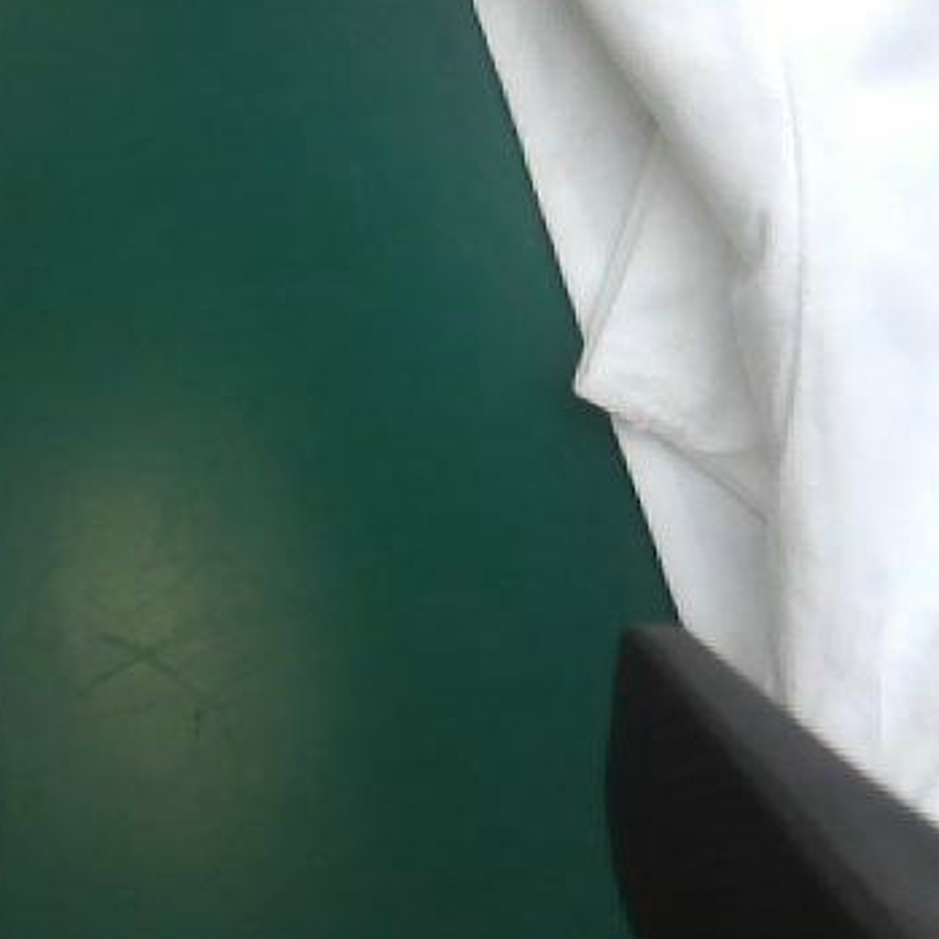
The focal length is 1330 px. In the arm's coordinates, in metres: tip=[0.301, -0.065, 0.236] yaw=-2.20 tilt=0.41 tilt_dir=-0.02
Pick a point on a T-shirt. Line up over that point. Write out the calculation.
T-shirt: pixel (830, 49)
Spot straight below the gripper: (493, 498)
Offset right in the image ≈ 0.065 m
Offset up in the image ≈ 0.086 m
Image right, in the arm's axes = (cos(yaw), sin(yaw)) = (cos(-2.20), sin(-2.20)) = (-0.589, -0.808)
Image up, in the arm's axes = (-sin(yaw), cos(yaw)) = (0.808, -0.589)
Move = offset right · image right + offset up · image up = 0.065 · (-0.589, -0.808) + 0.086 · (0.808, -0.589) = (0.031, -0.103) m
Target = tip + move = (0.301, -0.065) + (0.031, -0.103) = (0.332, -0.168) m
Distance to move = √(0.031² + (-0.103)²) = 0.108 m
Lined up already (within 0.02 m)? 0.108 ≥ 0.02, so no
